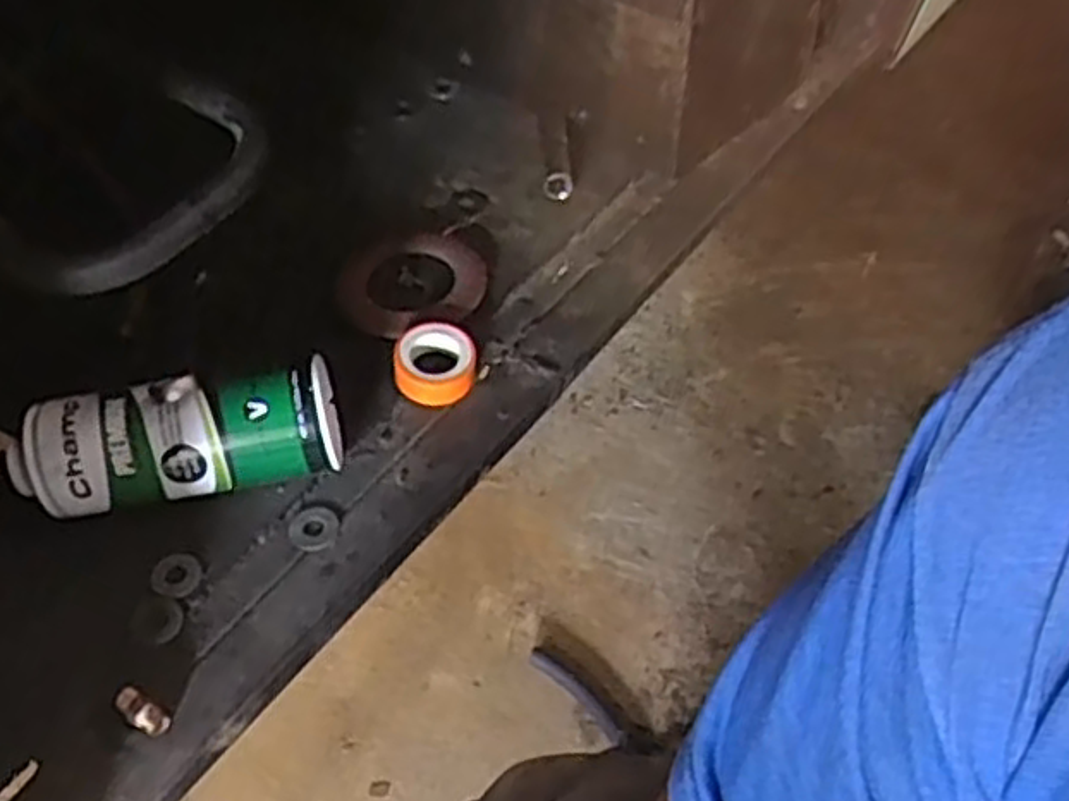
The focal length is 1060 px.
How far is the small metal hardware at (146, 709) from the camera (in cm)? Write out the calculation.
Edges: (117, 692), (167, 731)
Real size ~ 3.1 cm
Apparent size = sqrt((167 - 117)**2 + (731 - 692)**2) = 63 px
Depth = focal length * real size / apparent size = 1060 * 3.1 / 63 = 52.2 cm
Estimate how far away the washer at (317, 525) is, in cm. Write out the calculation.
Edges: (287, 528), (340, 528)
Real size ~ 3.0 cm
Apparent size = 340 - 287 = 53 px
Depth = focal length * real size / apparent size = 1060 * 3.0 / 53 = 60.0 cm
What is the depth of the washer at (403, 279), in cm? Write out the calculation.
Edges: (337, 302), (486, 263)
Real size ~ 9.8 cm
Apparent size = sqrt((486 - 337)**2 + (302 - 263)**2) = 154 px
Depth = focal length * real size / apparent size = 1060 * 9.8 / 154 = 67.5 cm
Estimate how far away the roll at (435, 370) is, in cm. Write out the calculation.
Edges: (435, 321), (435, 408)
Real size ~ 5.2 cm
Apparent size = 408 - 321 = 87 px
Depth = focal length * real size / apparent size = 1060 * 5.2 / 87 = 63.4 cm
